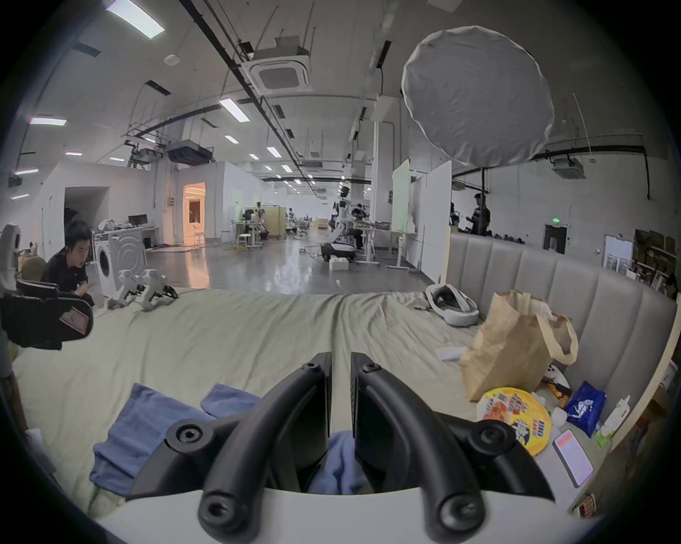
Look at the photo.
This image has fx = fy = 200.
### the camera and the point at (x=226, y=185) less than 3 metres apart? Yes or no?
No.

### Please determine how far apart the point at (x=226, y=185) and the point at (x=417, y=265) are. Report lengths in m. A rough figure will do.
Approximately 6.4 metres.

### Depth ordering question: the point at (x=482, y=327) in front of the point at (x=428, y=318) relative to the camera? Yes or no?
Yes.

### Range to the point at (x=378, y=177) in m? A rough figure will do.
Approximately 5.4 metres.

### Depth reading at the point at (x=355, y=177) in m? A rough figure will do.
Approximately 6.7 metres.

